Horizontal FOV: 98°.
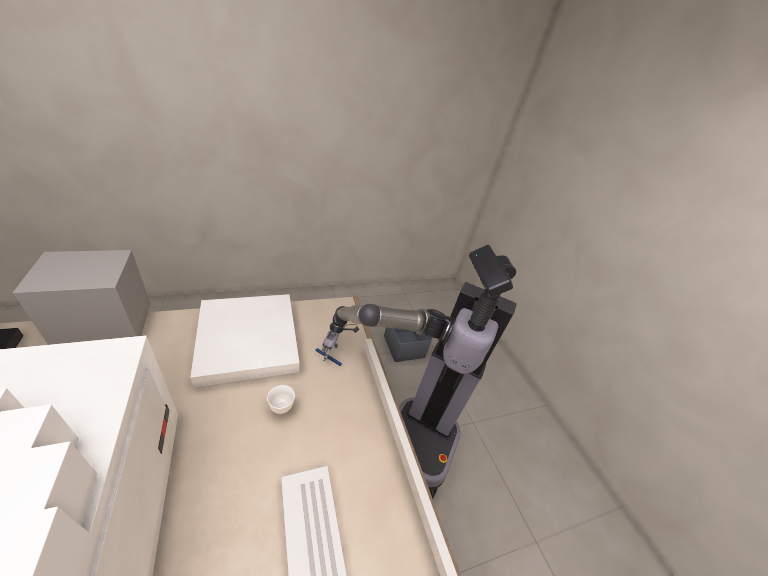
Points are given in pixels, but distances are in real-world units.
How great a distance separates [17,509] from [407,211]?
274.1cm

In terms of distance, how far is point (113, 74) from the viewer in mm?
1804

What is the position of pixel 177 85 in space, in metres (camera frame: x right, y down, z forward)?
(-1.193, -1.170, 1.914)

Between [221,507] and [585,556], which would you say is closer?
[221,507]

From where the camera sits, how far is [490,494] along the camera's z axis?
1971 mm

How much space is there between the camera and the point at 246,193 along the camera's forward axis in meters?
2.42

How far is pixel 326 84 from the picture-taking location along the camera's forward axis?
213.3 cm

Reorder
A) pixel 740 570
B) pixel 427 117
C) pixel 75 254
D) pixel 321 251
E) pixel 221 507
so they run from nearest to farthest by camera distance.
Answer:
pixel 221 507, pixel 75 254, pixel 740 570, pixel 427 117, pixel 321 251

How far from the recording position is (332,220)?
109.19 inches

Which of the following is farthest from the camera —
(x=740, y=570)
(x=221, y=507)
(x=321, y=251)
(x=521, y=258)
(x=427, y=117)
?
(x=321, y=251)

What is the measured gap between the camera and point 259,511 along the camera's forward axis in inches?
41.84

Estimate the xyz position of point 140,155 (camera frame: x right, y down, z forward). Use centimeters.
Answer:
(-152.7, -83.1, 207.7)

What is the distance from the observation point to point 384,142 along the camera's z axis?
2485mm

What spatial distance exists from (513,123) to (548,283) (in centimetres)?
133.9

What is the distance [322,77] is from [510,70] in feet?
4.52

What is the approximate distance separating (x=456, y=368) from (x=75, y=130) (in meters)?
2.48

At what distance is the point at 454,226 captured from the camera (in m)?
3.21

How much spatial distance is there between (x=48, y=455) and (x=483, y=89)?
289.6cm

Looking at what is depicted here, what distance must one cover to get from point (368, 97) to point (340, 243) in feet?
3.83

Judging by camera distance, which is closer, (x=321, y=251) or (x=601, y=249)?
(x=601, y=249)

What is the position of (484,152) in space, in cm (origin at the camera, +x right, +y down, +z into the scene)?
(84.7, -114.2, 279.3)

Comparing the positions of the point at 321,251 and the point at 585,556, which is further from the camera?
the point at 321,251

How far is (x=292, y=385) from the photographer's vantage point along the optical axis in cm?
143.2
